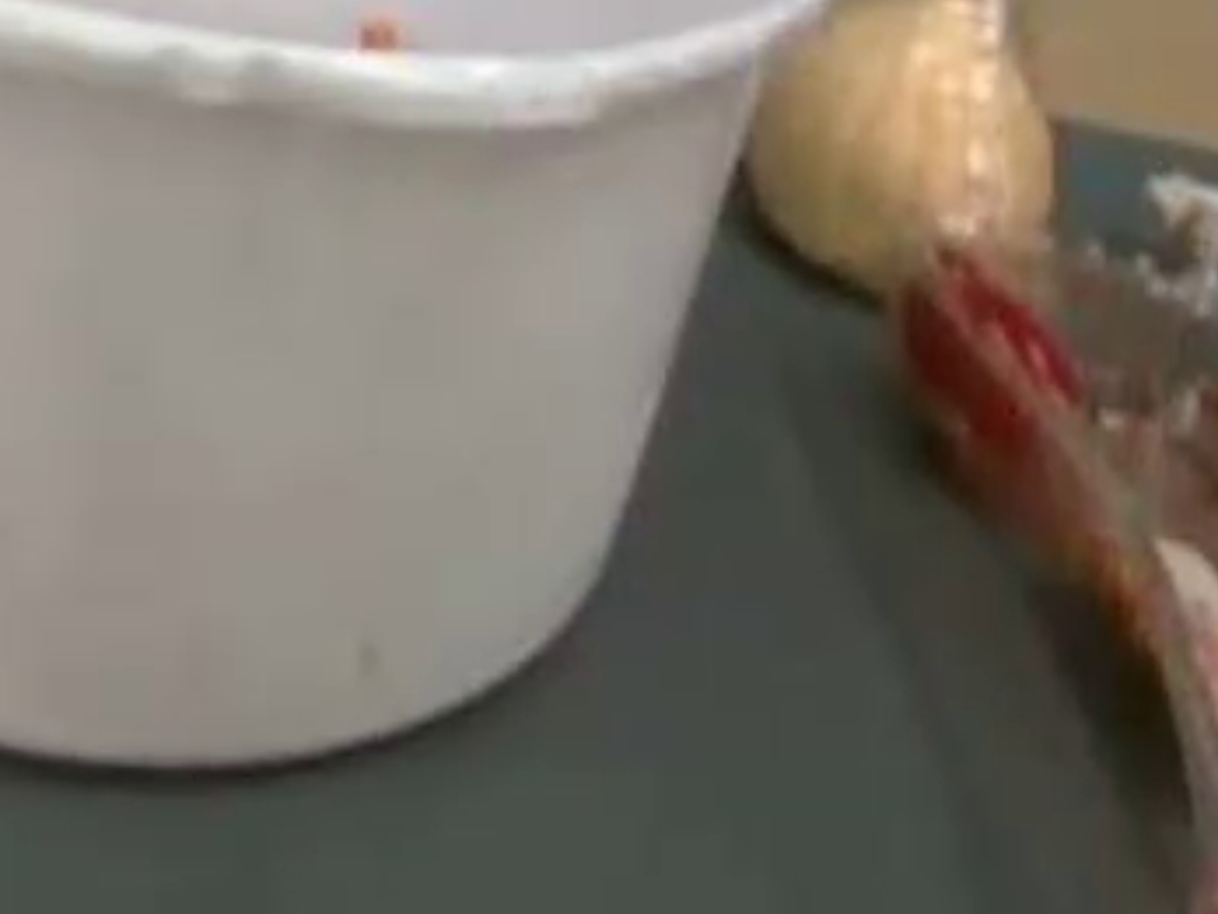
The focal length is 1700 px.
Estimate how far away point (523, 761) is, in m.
0.260
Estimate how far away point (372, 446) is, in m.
0.223
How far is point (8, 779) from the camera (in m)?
0.236
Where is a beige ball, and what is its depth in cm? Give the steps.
Position in the image: (894, 134)
Edge pixels: (755, 186), (1035, 95)
Size in the image = √((1035 - 755)² + (186 - 95)²) = 294 px
True size ≈ 7.0 cm
Depth = focal length × true size / size in the image = 1700 × 7.0 / 294 = 40.5 cm
